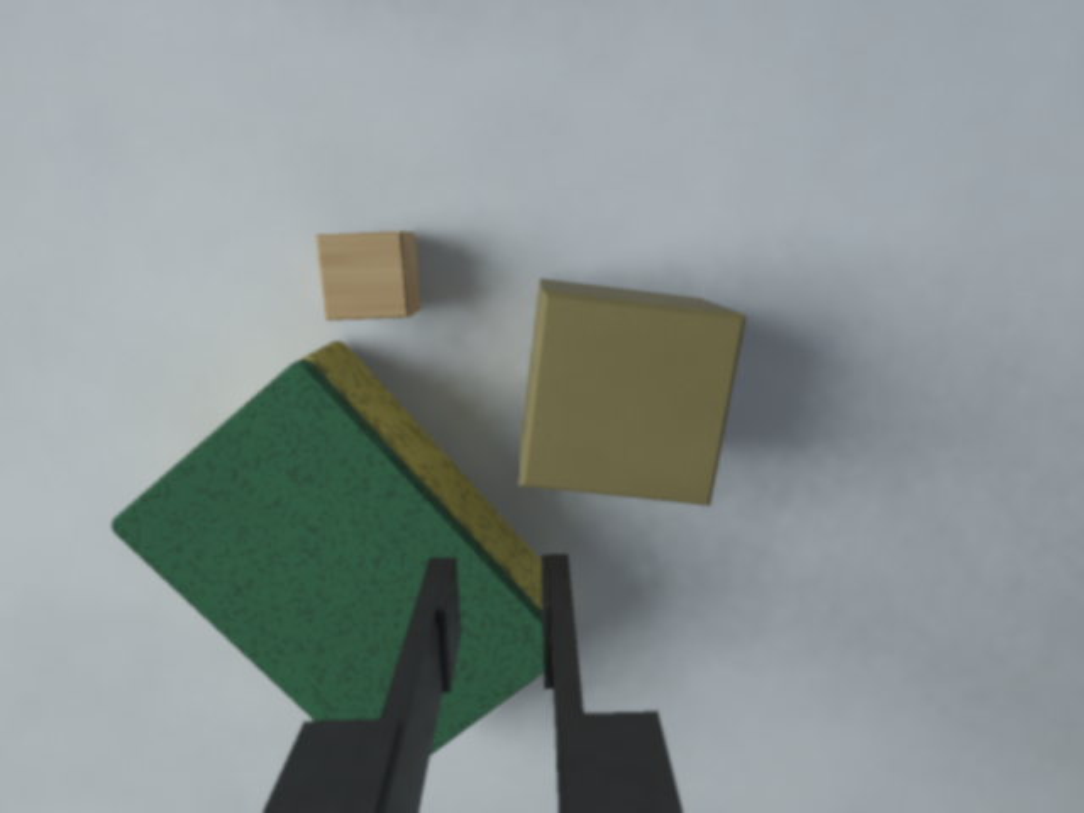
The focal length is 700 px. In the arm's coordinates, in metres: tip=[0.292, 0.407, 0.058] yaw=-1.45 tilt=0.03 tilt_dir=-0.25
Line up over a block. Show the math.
Block: at (627, 392)
Where the gripper would land: (508, 492)
Error right in the image ≈ 0.031 m
Error up in the image ≈ 0.043 m
Image right, in the arm's axes = (cos(yaw), sin(yaw)) = (cos(-1.45), sin(-1.45)) = (0.121, -0.993)
Image up, in the arm's axes = (-sin(yaw), cos(yaw)) = (0.993, 0.121)
Move = error right × image right + error up × image up = 0.031 × (0.121, -0.993) + 0.043 × (0.993, 0.121) = (0.046, -0.026) m
Target = tip + move = (0.292, 0.407) + (0.046, -0.026) = (0.338, 0.381) m
Length of the move = √(0.046² + (-0.026)²) = 0.053 m
Lined up before moving (within 0.02 m)? 0.053 ≥ 0.02, so no
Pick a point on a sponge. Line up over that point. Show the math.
Sponge: at (339, 546)
Where the gripper would land: (508, 492)
Error right in the image ≈ -0.043 m
Error up in the image ≈ 0.001 m
Image right, in the arm's axes = (cos(yaw), sin(yaw)) = (cos(-1.45), sin(-1.45)) = (0.121, -0.993)
Image up, in the arm's axes = (-sin(yaw), cos(yaw)) = (0.993, 0.121)
Move = error right × image right + error up × image up = -0.043 × (0.121, -0.993) + 0.001 × (0.993, 0.121) = (-0.004, 0.043) m
Target = tip + move = (0.292, 0.407) + (-0.004, 0.043) = (0.288, 0.450) m
Length of the move = √((-0.004)² + 0.043²) = 0.043 m
Lined up before moving (within 0.02 m)? 0.043 ≥ 0.02, so no
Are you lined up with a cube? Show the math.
Cube: at (368, 275)
Where the gripper would land: (508, 492)
Error right in the image ≈ -0.033 m
Error up in the image ≈ 0.069 m
Image right, in the arm's axes = (cos(yaw), sin(yaw)) = (cos(-1.45), sin(-1.45)) = (0.121, -0.993)
Image up, in the arm's axes = (-sin(yaw), cos(yaw)) = (0.993, 0.121)
Move = error right × image right + error up × image up = -0.033 × (0.121, -0.993) + 0.069 × (0.993, 0.121) = (0.065, 0.041) m
Target = tip + move = (0.292, 0.407) + (0.065, 0.041) = (0.357, 0.448) m
Length of the move = √(0.065² + 0.041²) = 0.077 m
Lined up (within 0.02 m)? 0.077 ≥ 0.02, so no
